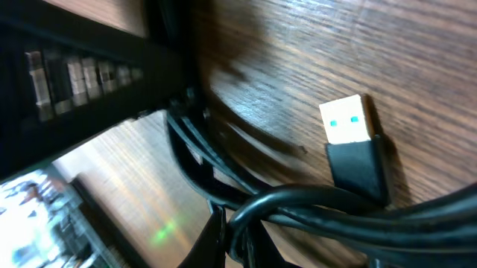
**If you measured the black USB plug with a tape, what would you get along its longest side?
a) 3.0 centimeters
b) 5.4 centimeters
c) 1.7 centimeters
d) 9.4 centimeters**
a

